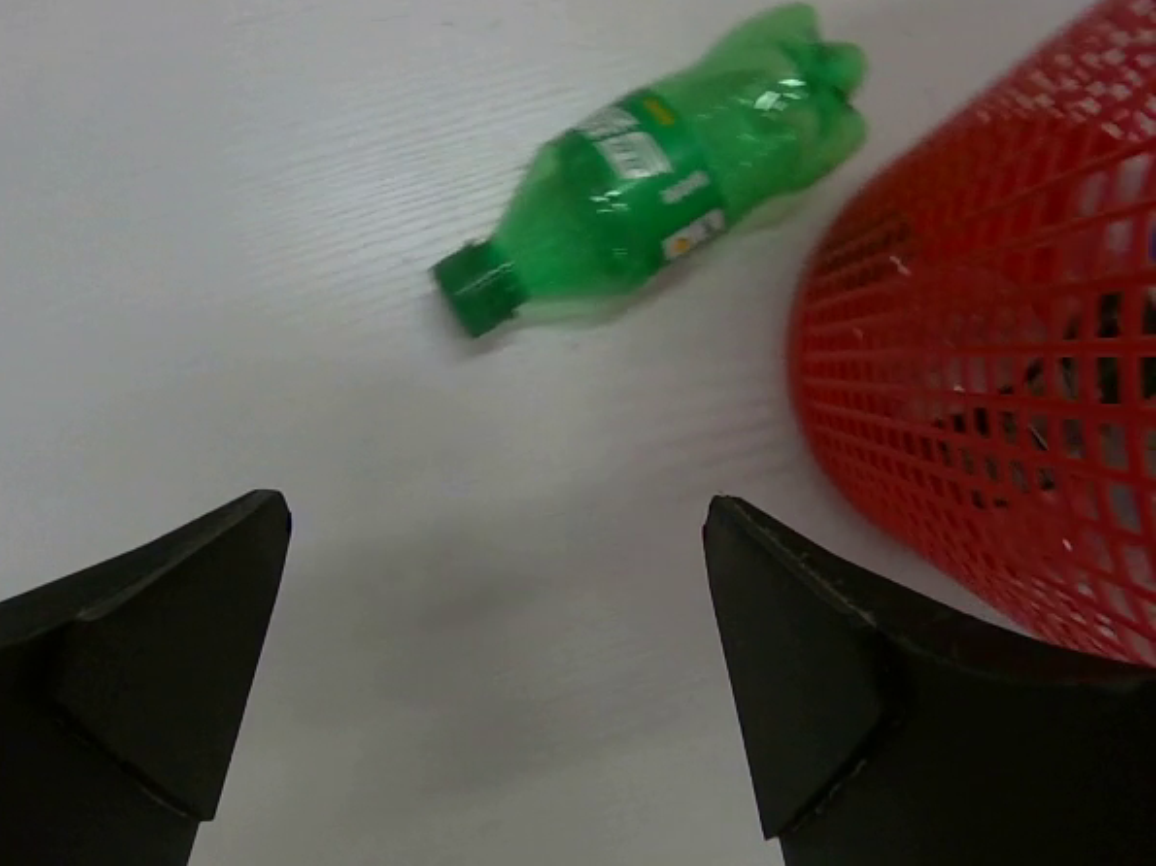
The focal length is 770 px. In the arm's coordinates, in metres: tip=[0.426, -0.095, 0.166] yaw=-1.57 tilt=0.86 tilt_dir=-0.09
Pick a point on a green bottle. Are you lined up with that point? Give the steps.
Green bottle: at (671, 166)
Spot straight below the gripper: (467, 456)
Error right in the image ≈ 0.062 m
Error up in the image ≈ 0.096 m
Image right, in the arm's axes = (cos(yaw), sin(yaw)) = (cos(-1.57), sin(-1.57)) = (0.001, -1.000)
Image up, in the arm's axes = (-sin(yaw), cos(yaw)) = (1.000, 0.001)
Move = error right × image right + error up × image up = 0.062 × (0.001, -1.000) + 0.096 × (1.000, 0.001) = (0.096, -0.062) m
Target = tip + move = (0.426, -0.095) + (0.096, -0.062) = (0.522, -0.157) m
Length of the move = √(0.096² + (-0.062)²) = 0.114 m
Lined up (within 0.02 m)? 0.114 ≥ 0.02, so no
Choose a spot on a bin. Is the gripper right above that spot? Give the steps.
Bin: at (999, 379)
Spot straight below the gripper: (467, 456)
Error right in the image ≈ 0.112 m
Error up in the image ≈ 0.027 m
Image right, in the arm's axes = (cos(yaw), sin(yaw)) = (cos(-1.57), sin(-1.57)) = (0.001, -1.000)
Image up, in the arm's axes = (-sin(yaw), cos(yaw)) = (1.000, 0.001)
Move = error right × image right + error up × image up = 0.112 × (0.001, -1.000) + 0.027 × (1.000, 0.001) = (0.027, -0.112) m
Target = tip + move = (0.426, -0.095) + (0.027, -0.112) = (0.453, -0.207) m
Length of the move = √(0.027² + (-0.112)²) = 0.115 m
Lined up (within 0.02 m)? 0.115 ≥ 0.02, so no
